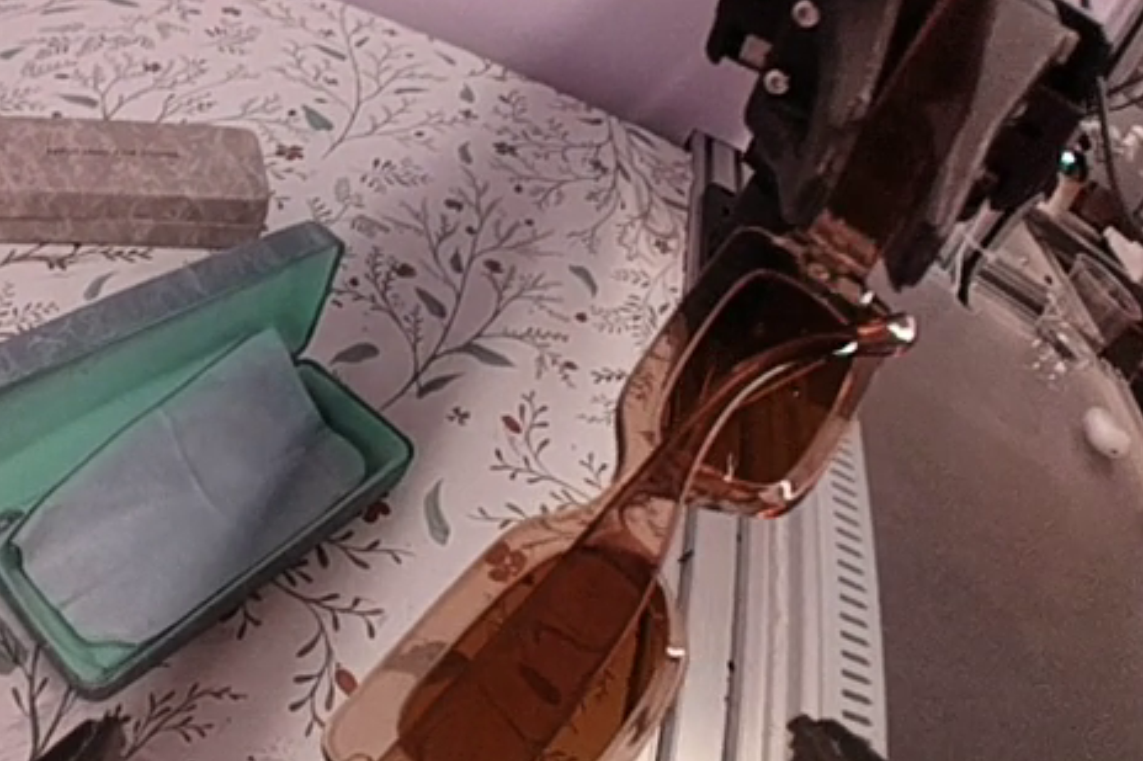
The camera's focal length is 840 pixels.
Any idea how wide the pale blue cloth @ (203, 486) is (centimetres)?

About 6.8 centimetres across.

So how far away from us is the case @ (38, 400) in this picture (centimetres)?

22.8 centimetres.

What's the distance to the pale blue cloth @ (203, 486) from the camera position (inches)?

Maybe 11.7 inches.

